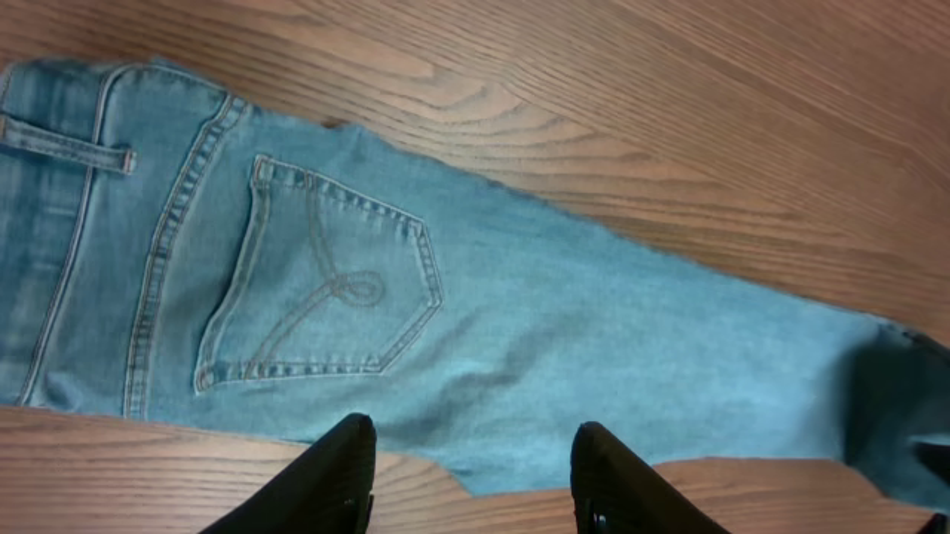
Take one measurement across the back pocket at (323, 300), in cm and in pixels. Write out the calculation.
Real span ~ 12.4 cm
Edge pixels: (234, 274), (420, 330)
Span in the image = sqrt((420 - 234)**2 + (330 - 274)**2) = 194 px
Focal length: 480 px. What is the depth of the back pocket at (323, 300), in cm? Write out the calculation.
Depth = focal length * real span / span in the image = 480 * 12.4 / 194 = 30.7 cm
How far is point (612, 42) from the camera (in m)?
0.357
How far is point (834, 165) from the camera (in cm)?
45.7
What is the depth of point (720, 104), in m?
0.400
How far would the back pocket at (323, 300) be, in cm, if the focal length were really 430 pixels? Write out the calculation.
Depth = focal length * real span / span in the image = 430 * 12.4 / 194 = 27.5 cm
